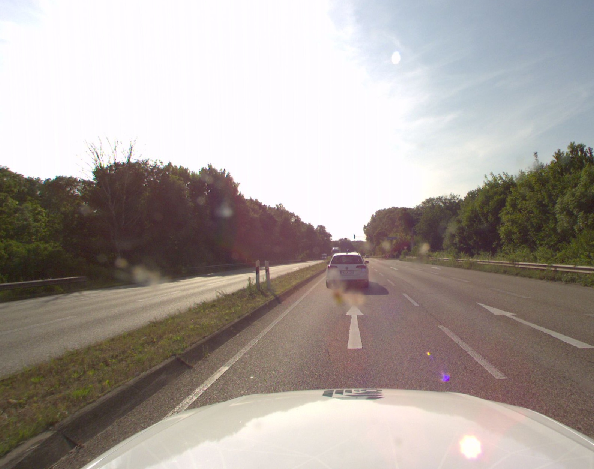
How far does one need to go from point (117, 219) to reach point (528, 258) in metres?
38.4

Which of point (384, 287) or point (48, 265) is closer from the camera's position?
point (384, 287)

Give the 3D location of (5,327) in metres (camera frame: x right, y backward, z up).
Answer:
(-6.84, -9.71, -2.22)

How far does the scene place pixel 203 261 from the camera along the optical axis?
44921 mm

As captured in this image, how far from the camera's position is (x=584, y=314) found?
292 inches

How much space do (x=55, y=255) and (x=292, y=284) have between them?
1737cm

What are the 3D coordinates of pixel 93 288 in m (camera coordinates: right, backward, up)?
(-11.66, -23.14, -3.16)

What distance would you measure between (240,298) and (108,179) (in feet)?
120

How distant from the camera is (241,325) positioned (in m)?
7.55

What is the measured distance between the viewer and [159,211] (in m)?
39.7

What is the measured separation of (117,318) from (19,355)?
345 cm

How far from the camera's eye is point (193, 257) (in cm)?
4421

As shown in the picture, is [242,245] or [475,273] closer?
[475,273]

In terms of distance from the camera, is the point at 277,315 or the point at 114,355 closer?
the point at 114,355

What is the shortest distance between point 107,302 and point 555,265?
1940cm

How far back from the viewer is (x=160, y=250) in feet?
136

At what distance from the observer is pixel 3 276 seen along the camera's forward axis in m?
22.1

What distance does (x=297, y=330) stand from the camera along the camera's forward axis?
7.15m

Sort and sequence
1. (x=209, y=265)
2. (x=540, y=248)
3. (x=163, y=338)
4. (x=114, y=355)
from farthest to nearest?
(x=209, y=265) → (x=540, y=248) → (x=163, y=338) → (x=114, y=355)

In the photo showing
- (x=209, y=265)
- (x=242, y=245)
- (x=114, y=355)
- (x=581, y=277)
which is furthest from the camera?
(x=242, y=245)

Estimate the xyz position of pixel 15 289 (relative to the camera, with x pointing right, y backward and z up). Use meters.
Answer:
(-13.14, -19.33, -2.67)

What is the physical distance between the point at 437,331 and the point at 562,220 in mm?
17909

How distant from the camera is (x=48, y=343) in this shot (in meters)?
7.14
